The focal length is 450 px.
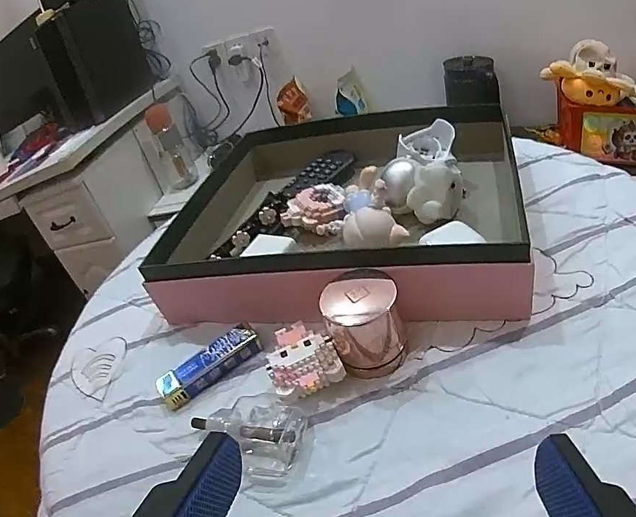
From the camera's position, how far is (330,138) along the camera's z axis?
1.545 feet

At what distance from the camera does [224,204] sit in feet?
1.472

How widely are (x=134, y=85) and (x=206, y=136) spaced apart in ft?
1.046

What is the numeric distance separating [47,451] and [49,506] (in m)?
0.050

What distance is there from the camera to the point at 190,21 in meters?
1.239

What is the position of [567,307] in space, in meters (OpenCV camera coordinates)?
(0.159, 0.028, 0.257)

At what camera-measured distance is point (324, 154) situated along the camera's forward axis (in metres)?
0.473

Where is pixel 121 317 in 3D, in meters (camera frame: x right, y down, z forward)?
(-0.182, 0.048, 0.384)

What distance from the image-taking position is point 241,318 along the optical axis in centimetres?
33.2

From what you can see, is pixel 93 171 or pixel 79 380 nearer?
pixel 79 380

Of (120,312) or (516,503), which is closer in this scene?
(516,503)

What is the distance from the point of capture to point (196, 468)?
0.091m

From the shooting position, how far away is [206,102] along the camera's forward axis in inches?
54.94

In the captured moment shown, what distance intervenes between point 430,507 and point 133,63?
140.7cm

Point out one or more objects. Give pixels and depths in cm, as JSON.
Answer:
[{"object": "round table", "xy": [467, 479], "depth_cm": 19.1}, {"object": "pink box", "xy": [236, 300], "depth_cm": 32.0}]

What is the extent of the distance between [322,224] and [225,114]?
116.8 cm

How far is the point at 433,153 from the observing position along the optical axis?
1.276ft
